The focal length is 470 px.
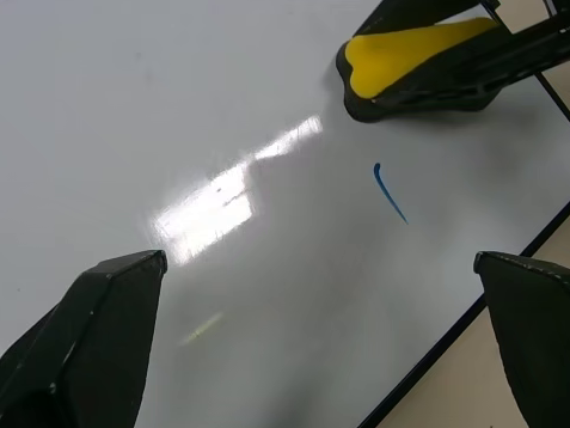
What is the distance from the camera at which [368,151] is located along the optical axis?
19.1cm

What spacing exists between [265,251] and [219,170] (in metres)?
0.03

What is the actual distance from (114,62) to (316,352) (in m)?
0.12

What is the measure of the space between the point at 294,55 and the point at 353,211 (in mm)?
69

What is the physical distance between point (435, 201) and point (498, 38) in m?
0.07

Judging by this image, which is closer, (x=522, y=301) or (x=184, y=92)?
(x=522, y=301)

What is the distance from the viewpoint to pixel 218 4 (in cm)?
18.9

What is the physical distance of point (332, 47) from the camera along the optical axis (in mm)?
201

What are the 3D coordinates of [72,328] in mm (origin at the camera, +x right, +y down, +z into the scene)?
(-30, 16, 65)

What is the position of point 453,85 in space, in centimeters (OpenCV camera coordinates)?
(5.7, -4.4, 16.1)

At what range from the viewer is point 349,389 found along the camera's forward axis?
0.16m

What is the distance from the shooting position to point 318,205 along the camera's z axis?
17.6 centimetres

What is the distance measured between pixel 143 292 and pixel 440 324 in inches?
4.88

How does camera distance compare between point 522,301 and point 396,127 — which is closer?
point 522,301

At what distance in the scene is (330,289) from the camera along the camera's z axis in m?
0.17

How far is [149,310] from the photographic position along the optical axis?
9.2 centimetres

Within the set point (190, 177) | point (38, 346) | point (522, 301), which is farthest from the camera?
point (190, 177)

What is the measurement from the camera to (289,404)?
14.9 centimetres

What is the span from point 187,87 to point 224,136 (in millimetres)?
23

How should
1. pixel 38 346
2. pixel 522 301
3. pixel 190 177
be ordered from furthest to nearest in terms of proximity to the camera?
1. pixel 190 177
2. pixel 522 301
3. pixel 38 346

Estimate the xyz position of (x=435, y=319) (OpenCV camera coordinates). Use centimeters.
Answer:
(5.6, 4.0, 17.5)

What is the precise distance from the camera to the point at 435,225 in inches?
7.46
